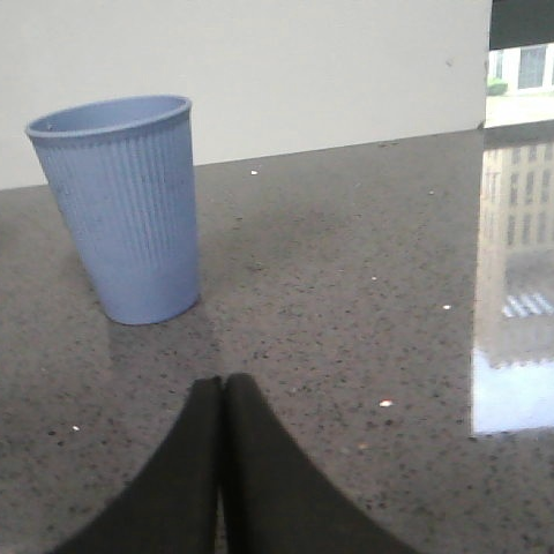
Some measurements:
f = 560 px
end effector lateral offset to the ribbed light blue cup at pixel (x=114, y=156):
0.049 m left
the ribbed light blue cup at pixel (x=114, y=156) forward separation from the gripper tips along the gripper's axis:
0.155 m
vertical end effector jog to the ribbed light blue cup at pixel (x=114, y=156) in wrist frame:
0.028 m up
